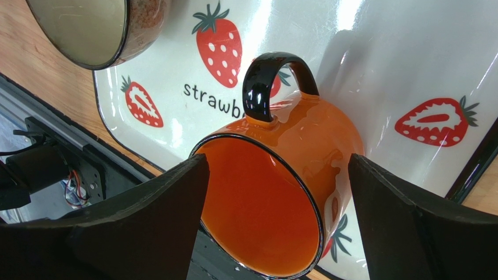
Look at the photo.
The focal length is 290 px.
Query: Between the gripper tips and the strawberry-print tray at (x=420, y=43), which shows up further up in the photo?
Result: the strawberry-print tray at (x=420, y=43)
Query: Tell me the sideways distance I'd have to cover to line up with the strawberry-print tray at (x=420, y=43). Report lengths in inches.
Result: 3.1 in to the right
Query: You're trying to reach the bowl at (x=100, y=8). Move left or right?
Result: left
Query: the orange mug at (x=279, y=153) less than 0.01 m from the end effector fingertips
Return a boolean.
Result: false
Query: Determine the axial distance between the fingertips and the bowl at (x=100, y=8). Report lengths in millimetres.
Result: 151 mm
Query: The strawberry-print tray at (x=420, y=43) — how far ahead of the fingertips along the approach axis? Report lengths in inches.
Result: 2.1 in
